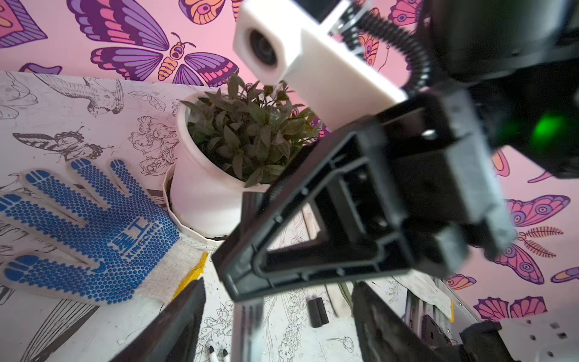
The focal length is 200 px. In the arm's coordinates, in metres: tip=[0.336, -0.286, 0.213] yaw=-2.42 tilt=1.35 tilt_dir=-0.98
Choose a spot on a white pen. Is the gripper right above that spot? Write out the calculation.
White pen: at (212, 350)
Going straight down, the gripper lands at: (276, 294)
Offset right in the image ≈ 0.030 m (measured in the arm's xy plane; from this camera angle, the point appears left of the landing spot)
Offset up in the image ≈ 0.015 m (measured in the arm's xy plane; from this camera angle, the point appears below the landing spot)
Image right, in the arm's axes = (cos(yaw), sin(yaw)) = (cos(-2.42), sin(-2.42)) = (-0.751, -0.661)
Image up, in the arm's axes = (-sin(yaw), cos(yaw)) = (0.661, -0.751)
Move = offset right × image right + offset up × image up = 0.030 × (-0.751, -0.661) + 0.015 × (0.661, -0.751) = (-0.013, -0.031) m
Goal = tip + move = (0.336, -0.286) + (-0.013, -0.031) = (0.323, -0.317) m
Distance to move = √((-0.013)² + (-0.031)²) = 0.034 m
Lined up (within 0.02 m)? 0.034 ≥ 0.02, so no
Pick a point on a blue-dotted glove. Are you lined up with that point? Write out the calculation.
Blue-dotted glove: at (117, 234)
Going straight down, the gripper lands at: (276, 294)
Offset right in the image ≈ -0.109 m
Offset up in the image ≈ 0.105 m
Image right, in the arm's axes = (cos(yaw), sin(yaw)) = (cos(-2.42), sin(-2.42)) = (-0.751, -0.661)
Image up, in the arm's axes = (-sin(yaw), cos(yaw)) = (0.661, -0.751)
Move = offset right × image right + offset up × image up = -0.109 × (-0.751, -0.661) + 0.105 × (0.661, -0.751) = (0.151, -0.007) m
Goal = tip + move = (0.336, -0.286) + (0.151, -0.007) = (0.487, -0.293) m
Distance to move = √(0.151² + (-0.007)²) = 0.151 m
Lined up (within 0.02 m)? 0.151 ≥ 0.02, so no
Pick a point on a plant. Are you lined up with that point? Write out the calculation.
Plant: at (250, 131)
Going straight down, the gripper lands at: (276, 294)
Offset right in the image ≈ -0.019 m
Offset up in the image ≈ 0.159 m
Image right, in the arm's axes = (cos(yaw), sin(yaw)) = (cos(-2.42), sin(-2.42)) = (-0.751, -0.661)
Image up, in the arm's axes = (-sin(yaw), cos(yaw)) = (0.661, -0.751)
Move = offset right × image right + offset up × image up = -0.019 × (-0.751, -0.661) + 0.159 × (0.661, -0.751) = (0.119, -0.107) m
Goal = tip + move = (0.336, -0.286) + (0.119, -0.107) = (0.455, -0.393) m
Distance to move = √(0.119² + (-0.107)²) = 0.160 m
Lined up (within 0.02 m)? 0.160 ≥ 0.02, so no
